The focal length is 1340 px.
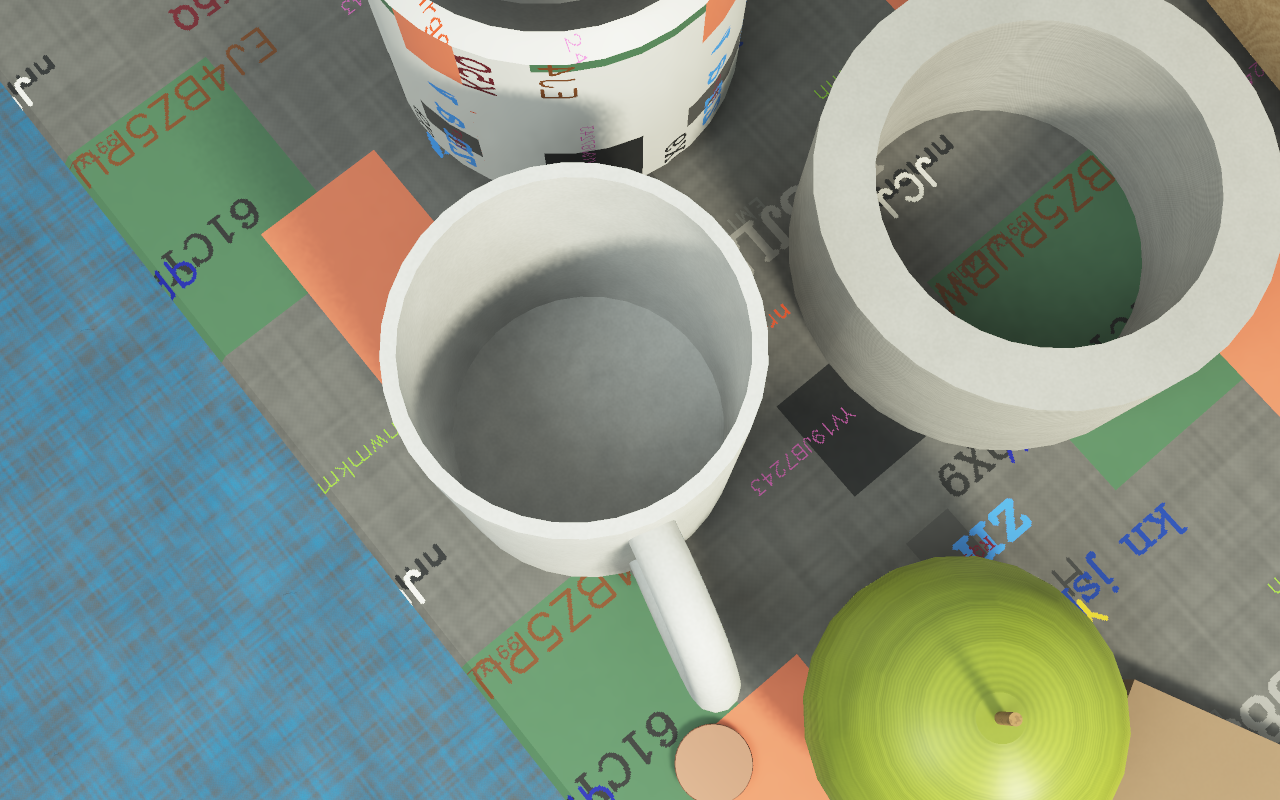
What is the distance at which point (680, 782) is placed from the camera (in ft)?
1.019

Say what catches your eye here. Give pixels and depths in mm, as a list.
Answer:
- coin (713, 763): 312 mm

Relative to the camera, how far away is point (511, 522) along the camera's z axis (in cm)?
24.1

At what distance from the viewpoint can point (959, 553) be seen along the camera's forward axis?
12.76 inches

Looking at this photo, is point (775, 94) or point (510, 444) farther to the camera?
point (775, 94)

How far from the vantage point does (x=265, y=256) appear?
1.112 feet

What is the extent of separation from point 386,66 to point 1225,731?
0.262 m

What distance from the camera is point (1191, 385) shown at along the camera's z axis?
0.333 m

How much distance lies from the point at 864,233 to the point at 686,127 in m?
0.059

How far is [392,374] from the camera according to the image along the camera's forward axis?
0.247 meters

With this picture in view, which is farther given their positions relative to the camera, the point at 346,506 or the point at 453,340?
the point at 346,506

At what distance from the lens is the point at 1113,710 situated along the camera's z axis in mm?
265

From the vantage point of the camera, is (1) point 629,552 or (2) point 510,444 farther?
(2) point 510,444

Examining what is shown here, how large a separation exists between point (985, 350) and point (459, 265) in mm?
112

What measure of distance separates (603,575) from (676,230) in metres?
0.095

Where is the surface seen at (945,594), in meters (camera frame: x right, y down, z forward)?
(0.061, 0.039, 0.270)

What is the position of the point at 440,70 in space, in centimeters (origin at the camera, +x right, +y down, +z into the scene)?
(-4.2, -7.0, 28.4)

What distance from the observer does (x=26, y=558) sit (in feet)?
3.384
